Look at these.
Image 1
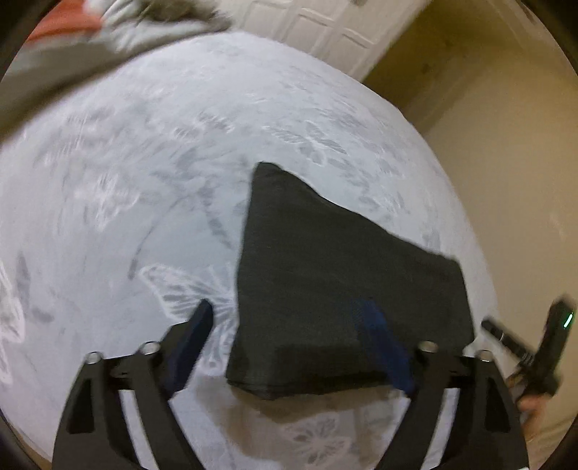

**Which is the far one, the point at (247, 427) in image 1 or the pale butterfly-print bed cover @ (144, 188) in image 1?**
the pale butterfly-print bed cover @ (144, 188) in image 1

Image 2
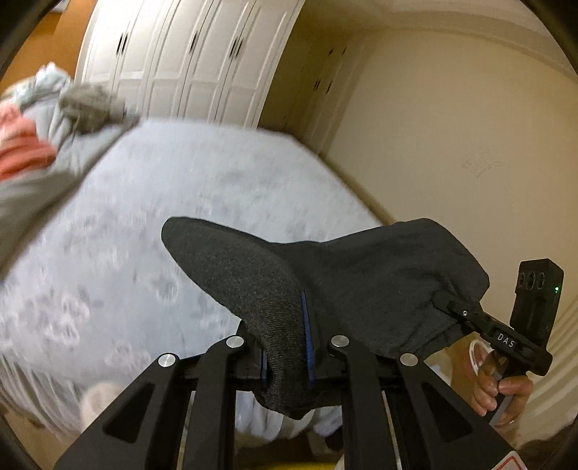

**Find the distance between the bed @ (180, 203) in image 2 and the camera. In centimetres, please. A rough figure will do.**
62 cm

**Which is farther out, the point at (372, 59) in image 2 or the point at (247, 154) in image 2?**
the point at (372, 59) in image 2

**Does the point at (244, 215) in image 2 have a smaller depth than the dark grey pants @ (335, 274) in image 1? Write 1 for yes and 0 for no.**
0

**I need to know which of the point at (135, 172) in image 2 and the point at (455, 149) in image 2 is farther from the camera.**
the point at (455, 149) in image 2

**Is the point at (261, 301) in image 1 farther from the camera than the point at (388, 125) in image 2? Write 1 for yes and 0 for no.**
0

